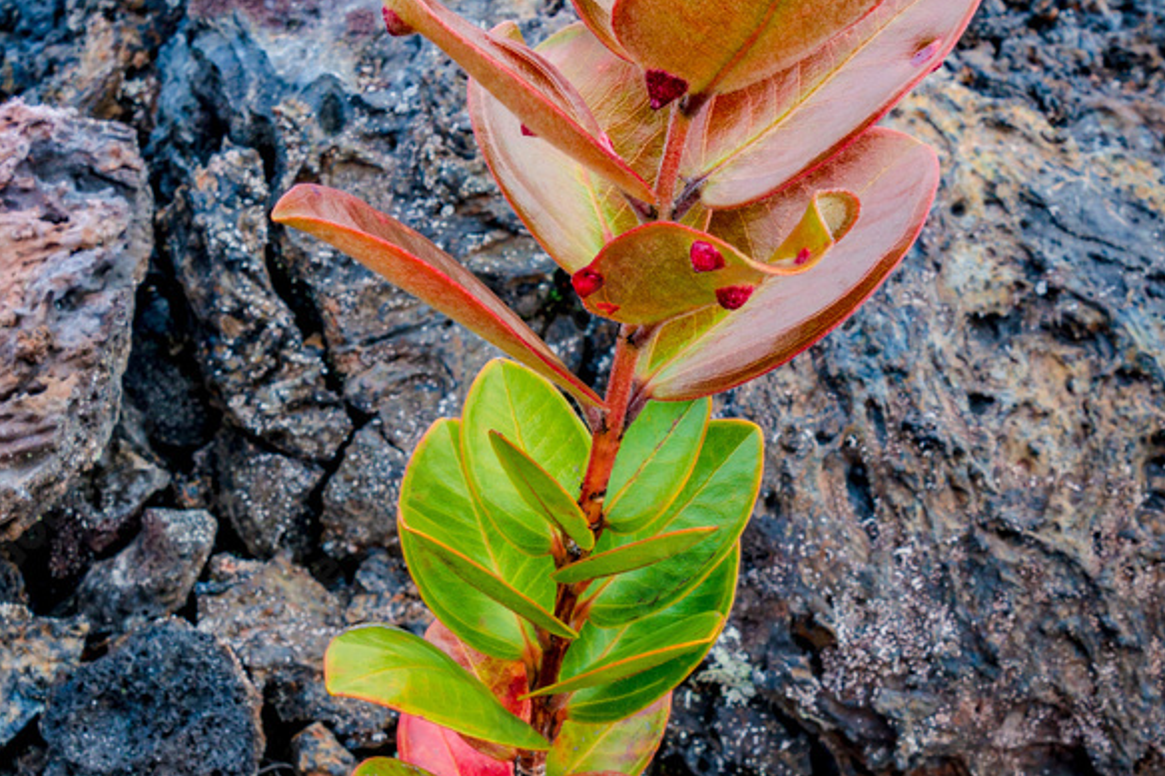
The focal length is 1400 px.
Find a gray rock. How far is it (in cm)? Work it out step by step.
Position in the image: (158, 727)
Edges: (42, 717), (262, 737)
Apparent size = √((262 - 42)² + (737 - 717)²) = 221 px
True size ≈ 4.3 cm
Distance = focal length × true size / apparent size = 1400 × 4.3 / 221 = 27.2 cm
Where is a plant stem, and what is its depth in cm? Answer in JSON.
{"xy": [541, 709], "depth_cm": 20.9}
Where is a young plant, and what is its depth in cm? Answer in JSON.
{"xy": [525, 523], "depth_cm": 19.4}
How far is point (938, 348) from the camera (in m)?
0.294
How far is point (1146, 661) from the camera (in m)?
0.279
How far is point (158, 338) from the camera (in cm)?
31.8
